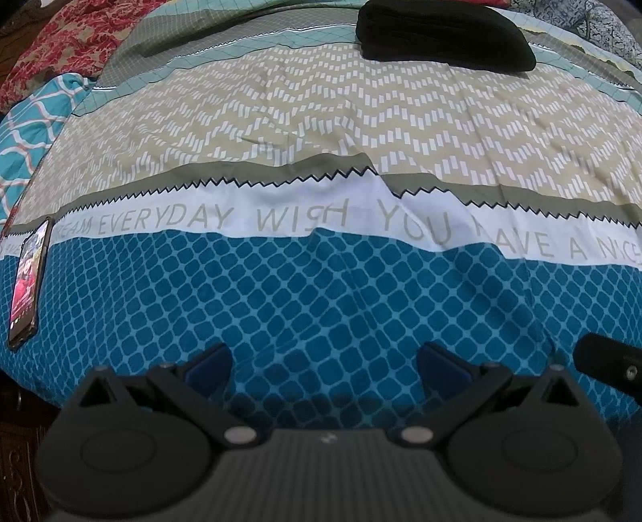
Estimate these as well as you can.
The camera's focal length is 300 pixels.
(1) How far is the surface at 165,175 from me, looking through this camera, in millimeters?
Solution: Maybe 210 millimeters.
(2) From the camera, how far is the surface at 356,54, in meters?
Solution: Estimated at 0.289 meters.
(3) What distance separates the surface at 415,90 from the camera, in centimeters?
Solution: About 24.4 centimeters from the camera.
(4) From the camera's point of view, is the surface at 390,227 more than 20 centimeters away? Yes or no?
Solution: No.
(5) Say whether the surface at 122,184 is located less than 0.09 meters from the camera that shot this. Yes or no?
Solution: No.
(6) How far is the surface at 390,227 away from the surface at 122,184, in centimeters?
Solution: Roughly 24.0 centimeters.
